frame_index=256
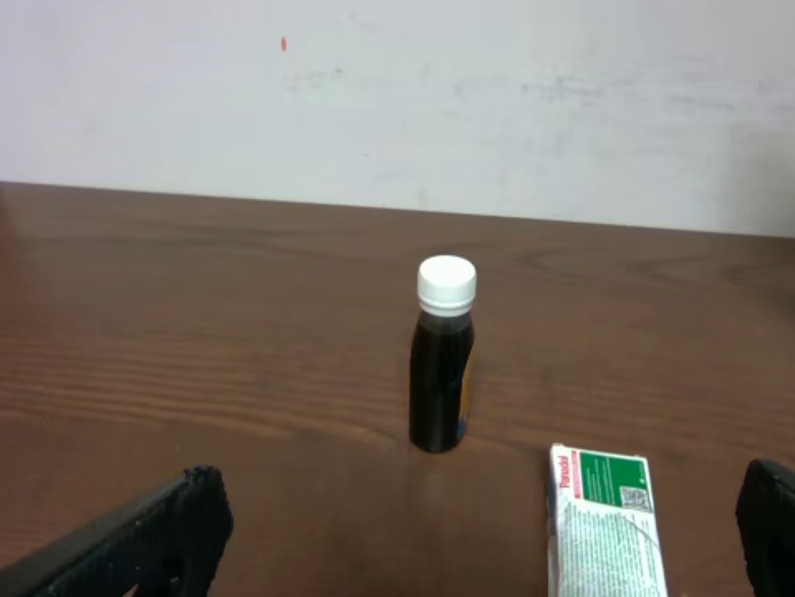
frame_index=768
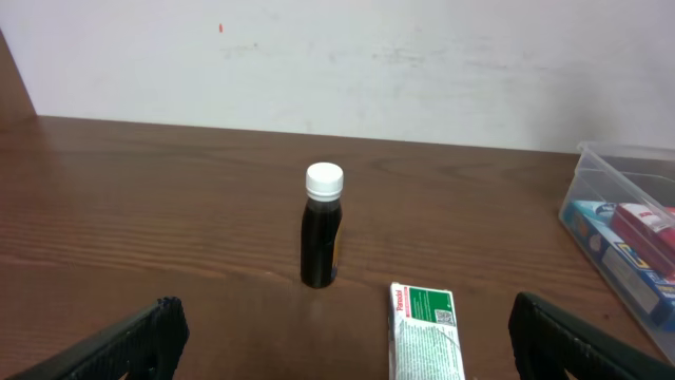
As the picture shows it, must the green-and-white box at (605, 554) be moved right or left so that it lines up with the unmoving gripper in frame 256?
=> left
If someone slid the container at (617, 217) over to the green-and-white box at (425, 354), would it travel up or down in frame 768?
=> down
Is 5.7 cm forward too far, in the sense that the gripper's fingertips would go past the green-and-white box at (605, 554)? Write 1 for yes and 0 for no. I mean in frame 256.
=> 0
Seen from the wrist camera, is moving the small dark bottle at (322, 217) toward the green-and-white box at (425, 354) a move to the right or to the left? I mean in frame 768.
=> right
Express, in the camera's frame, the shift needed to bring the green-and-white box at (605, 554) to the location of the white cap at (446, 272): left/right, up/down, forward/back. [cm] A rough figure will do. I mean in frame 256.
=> left by 7, up by 12, forward by 4
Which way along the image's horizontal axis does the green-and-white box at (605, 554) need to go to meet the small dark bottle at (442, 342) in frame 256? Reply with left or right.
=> left
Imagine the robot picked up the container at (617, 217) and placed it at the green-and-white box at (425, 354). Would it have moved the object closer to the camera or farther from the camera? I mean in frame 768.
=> closer
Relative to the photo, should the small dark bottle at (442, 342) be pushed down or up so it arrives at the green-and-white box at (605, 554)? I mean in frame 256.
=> down
